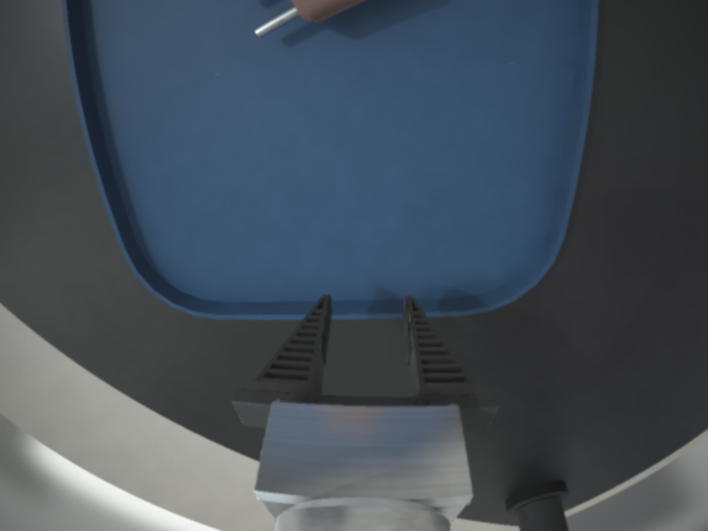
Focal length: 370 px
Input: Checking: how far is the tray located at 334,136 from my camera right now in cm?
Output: 14.5
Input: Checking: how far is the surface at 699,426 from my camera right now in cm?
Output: 32.6
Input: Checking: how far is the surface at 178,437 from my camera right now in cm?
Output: 188.7
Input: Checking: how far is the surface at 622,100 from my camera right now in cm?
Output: 12.6
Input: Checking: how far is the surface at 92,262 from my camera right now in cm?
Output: 19.2
